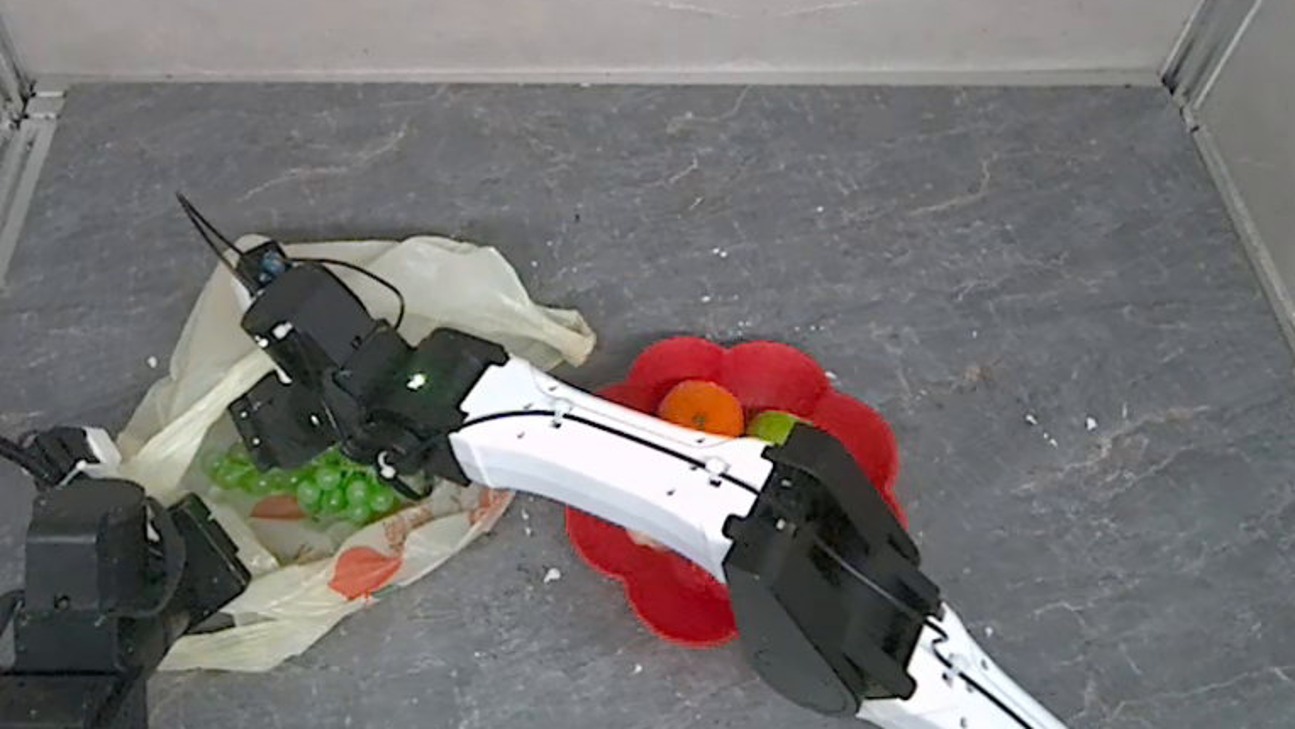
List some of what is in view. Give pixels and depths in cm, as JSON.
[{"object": "aluminium frame rail", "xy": [29, 111], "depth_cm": 123.9}]
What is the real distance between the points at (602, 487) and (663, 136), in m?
0.58
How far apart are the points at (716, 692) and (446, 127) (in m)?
0.57
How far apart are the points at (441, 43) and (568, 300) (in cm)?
31.7
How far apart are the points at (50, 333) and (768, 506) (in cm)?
68.4
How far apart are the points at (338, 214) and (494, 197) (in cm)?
14.3
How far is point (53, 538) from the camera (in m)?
0.61
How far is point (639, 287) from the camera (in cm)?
107.9
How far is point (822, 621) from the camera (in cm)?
59.5
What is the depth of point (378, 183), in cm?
114.9
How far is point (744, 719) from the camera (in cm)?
84.7
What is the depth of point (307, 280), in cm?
74.9
